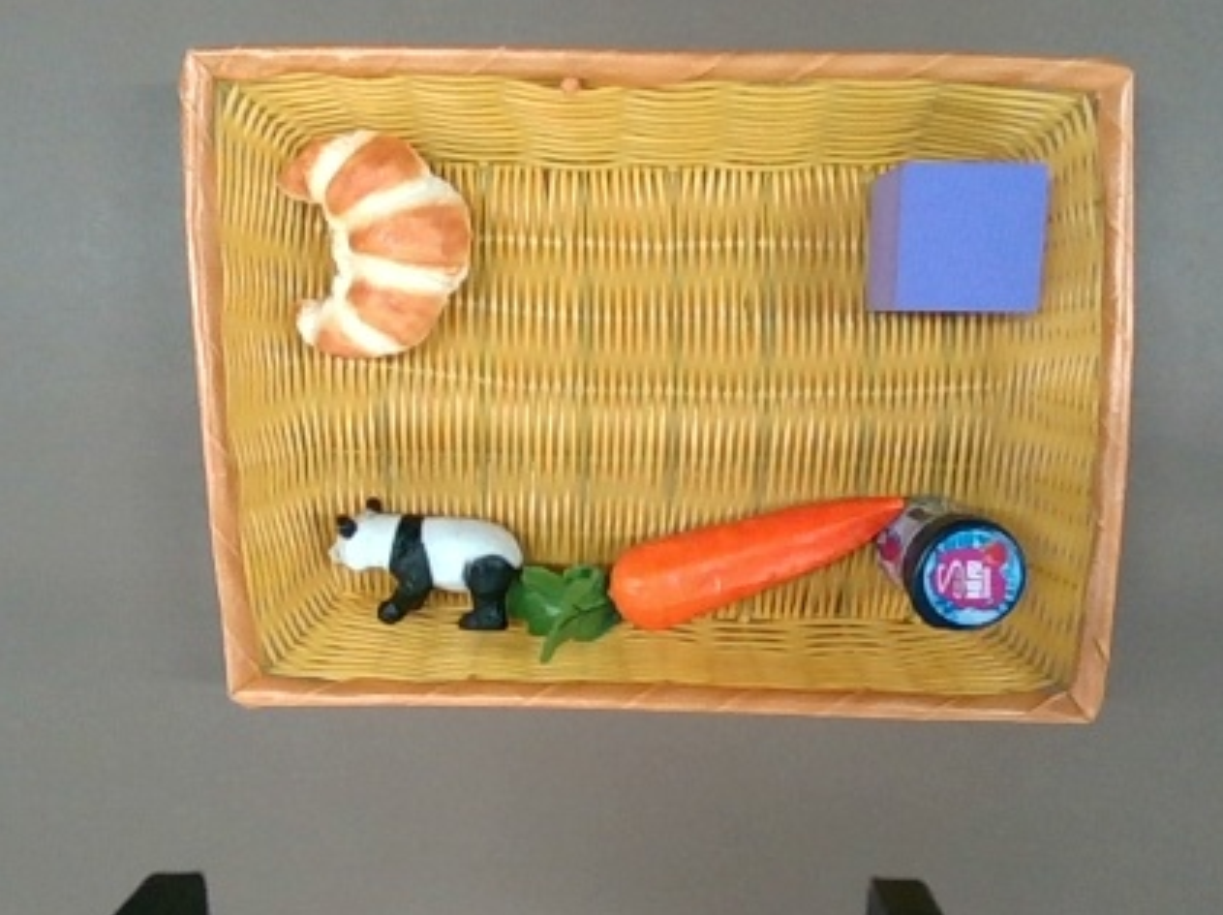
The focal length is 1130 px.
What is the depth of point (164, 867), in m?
0.587
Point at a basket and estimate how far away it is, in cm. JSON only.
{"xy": [660, 355], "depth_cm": 53.7}
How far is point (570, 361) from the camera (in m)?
0.538
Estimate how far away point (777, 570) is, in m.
0.524
